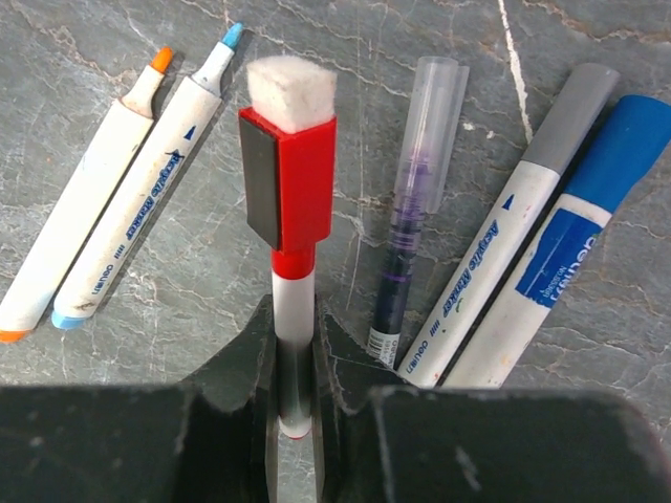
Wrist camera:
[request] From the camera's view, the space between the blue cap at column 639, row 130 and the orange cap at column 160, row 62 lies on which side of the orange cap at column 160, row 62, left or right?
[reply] right
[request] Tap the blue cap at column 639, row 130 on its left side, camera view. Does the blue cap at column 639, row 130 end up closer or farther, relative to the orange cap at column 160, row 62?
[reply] farther
